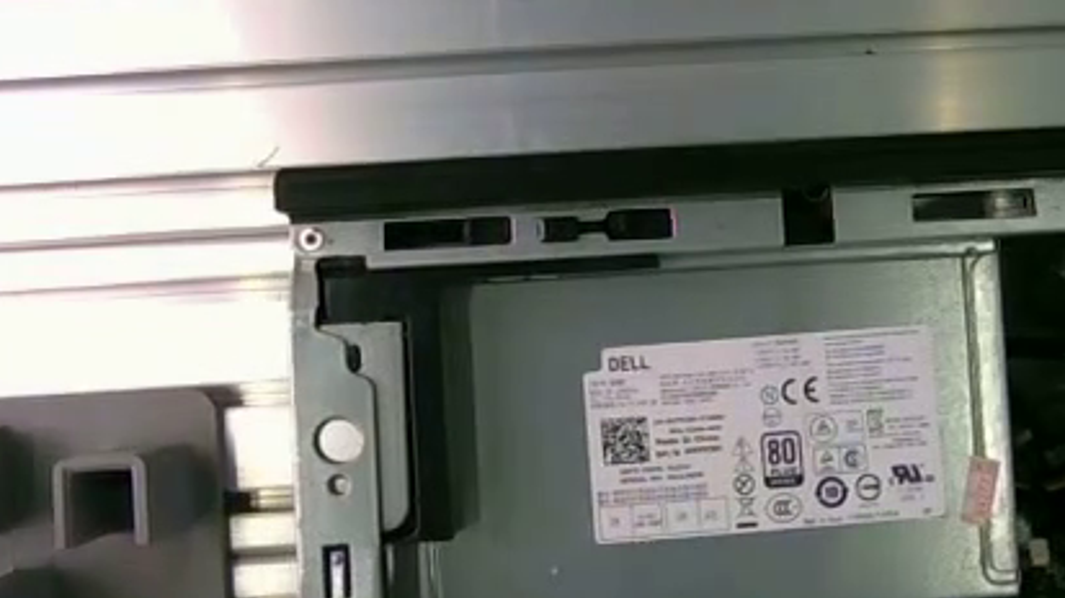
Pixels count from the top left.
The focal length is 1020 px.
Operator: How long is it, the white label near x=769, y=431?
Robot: 77 millimetres end to end.
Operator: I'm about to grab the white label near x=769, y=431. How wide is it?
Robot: About 42 millimetres across.
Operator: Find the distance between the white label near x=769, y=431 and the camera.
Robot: 224 millimetres from the camera.
